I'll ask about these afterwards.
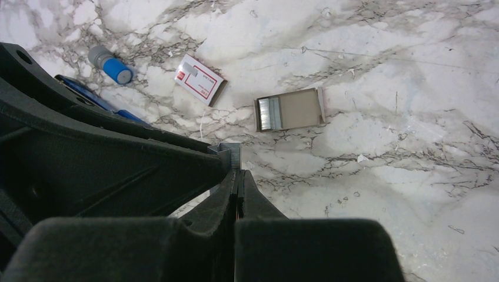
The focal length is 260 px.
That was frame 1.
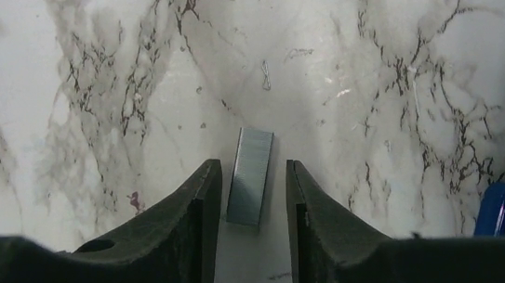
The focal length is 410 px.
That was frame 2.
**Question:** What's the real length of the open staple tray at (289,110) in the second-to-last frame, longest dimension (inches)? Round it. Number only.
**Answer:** 3

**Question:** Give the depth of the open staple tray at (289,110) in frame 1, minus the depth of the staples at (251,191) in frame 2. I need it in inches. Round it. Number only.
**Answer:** 5

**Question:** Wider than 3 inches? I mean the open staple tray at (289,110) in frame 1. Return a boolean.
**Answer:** False

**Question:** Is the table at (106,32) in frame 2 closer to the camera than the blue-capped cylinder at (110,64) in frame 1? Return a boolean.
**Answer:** True

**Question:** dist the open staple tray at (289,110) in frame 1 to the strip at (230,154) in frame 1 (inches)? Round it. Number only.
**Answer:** 6

